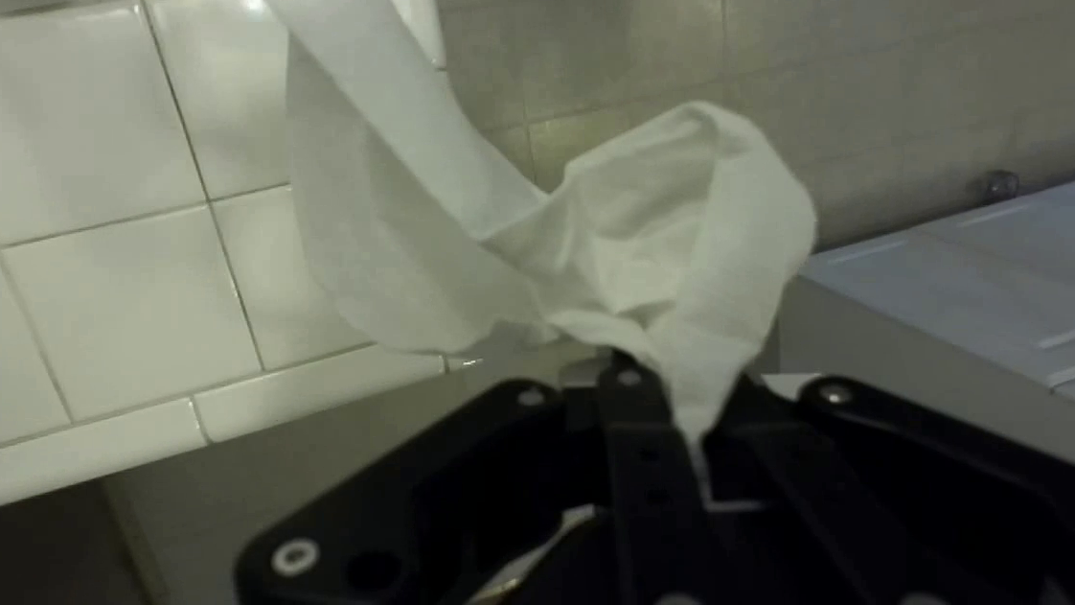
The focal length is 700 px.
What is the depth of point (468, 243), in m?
0.166
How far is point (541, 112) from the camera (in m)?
1.452
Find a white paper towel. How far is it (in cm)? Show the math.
Location: (642, 261)
Opposite edges: (288, 102), (769, 327)
Size in pixels = √((769 - 288)² + (327 - 102)²) = 531 px
True size ≈ 11.7 cm
Distance = focal length · true size / size in pixels = 700 · 11.7 / 531 = 15.4 cm
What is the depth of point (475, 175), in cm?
16.1
